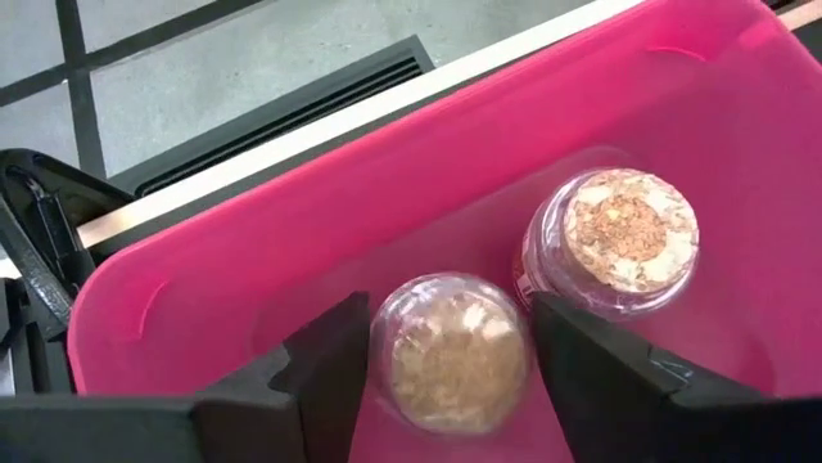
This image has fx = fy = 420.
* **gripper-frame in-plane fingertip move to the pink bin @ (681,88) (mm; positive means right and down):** 69, -55
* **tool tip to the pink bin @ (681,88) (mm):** 94
